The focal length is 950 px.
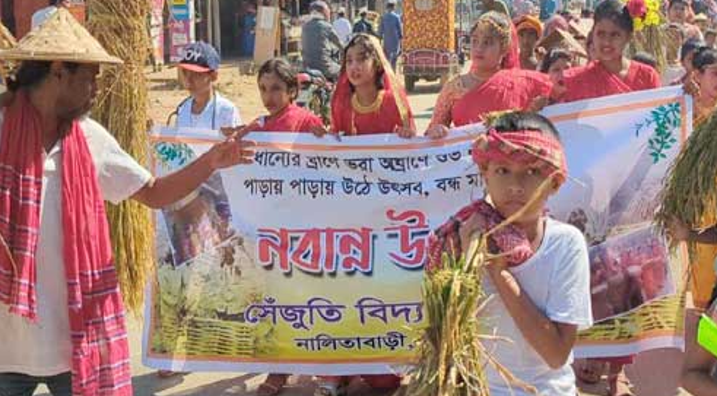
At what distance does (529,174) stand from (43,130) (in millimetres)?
1435

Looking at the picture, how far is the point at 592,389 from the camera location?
15.6ft

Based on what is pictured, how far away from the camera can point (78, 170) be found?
284 centimetres

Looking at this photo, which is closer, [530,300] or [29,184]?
[530,300]

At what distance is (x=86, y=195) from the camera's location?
2.85 meters

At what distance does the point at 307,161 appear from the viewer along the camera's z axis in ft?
14.9

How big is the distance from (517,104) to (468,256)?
254 cm

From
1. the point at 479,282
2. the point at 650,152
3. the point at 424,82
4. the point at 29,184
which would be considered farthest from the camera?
the point at 424,82

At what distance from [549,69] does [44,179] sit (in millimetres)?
4284

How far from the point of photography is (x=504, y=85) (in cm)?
457

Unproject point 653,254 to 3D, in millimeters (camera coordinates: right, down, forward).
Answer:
(1390, 268, 4479)

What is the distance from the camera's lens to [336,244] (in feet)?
14.7

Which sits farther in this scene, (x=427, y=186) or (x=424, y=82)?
(x=424, y=82)

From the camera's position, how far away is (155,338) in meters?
4.60

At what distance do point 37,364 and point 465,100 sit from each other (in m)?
2.61

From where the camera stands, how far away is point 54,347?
9.21 ft

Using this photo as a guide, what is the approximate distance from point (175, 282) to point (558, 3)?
29.9m

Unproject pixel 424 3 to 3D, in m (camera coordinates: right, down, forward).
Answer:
(1.29, -3.81, 18.63)

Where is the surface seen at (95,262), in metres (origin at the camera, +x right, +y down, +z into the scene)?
(-0.78, 0.19, 2.85)

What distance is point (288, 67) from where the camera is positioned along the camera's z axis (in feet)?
16.5

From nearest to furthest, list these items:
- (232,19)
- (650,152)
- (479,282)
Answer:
(479,282) → (650,152) → (232,19)

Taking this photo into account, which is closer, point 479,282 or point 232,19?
point 479,282

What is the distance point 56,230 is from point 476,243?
134 centimetres
